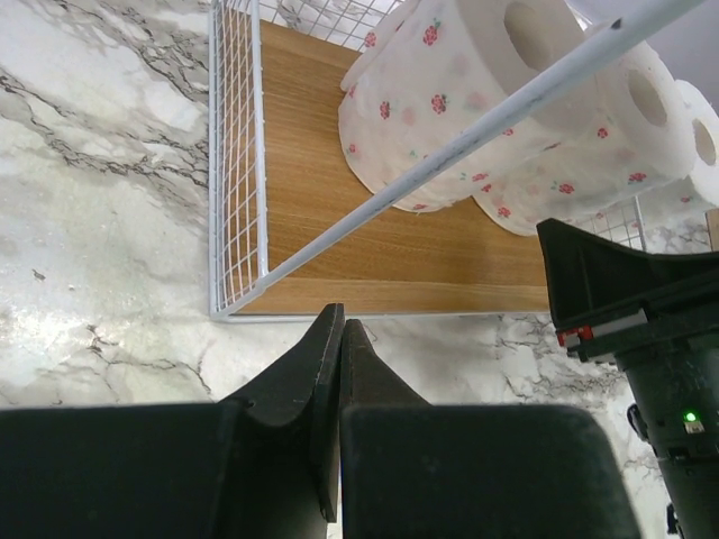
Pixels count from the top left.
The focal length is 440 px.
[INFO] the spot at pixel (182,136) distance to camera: 250 mm
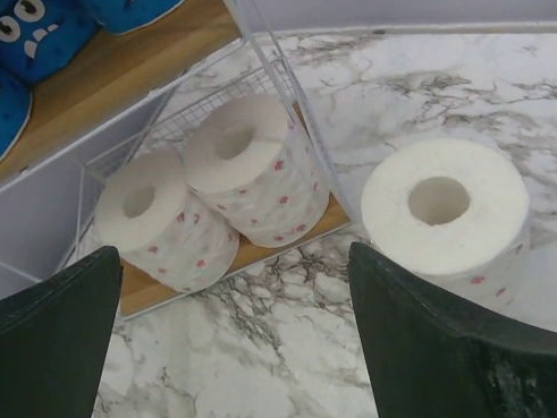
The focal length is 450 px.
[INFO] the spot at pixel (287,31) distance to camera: 671 mm
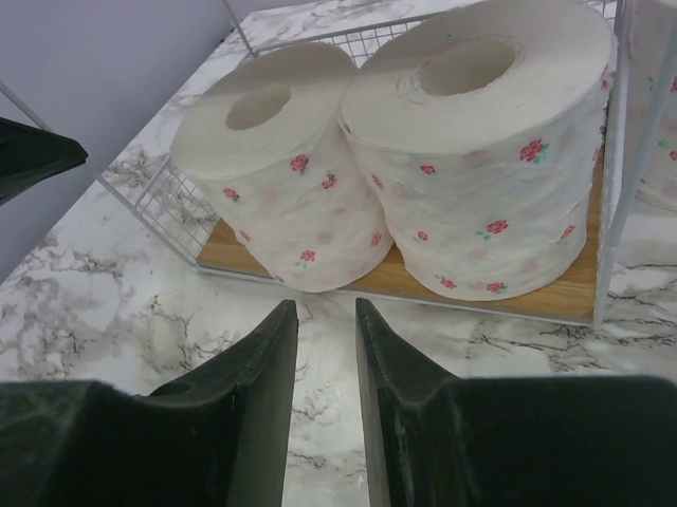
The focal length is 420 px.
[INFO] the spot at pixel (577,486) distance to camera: 29 mm
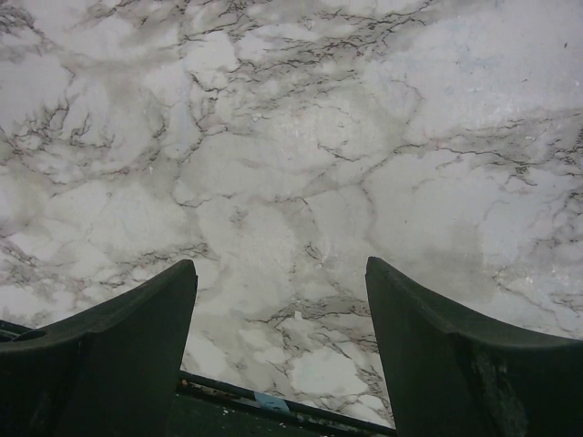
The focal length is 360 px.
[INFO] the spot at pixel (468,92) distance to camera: 207 mm
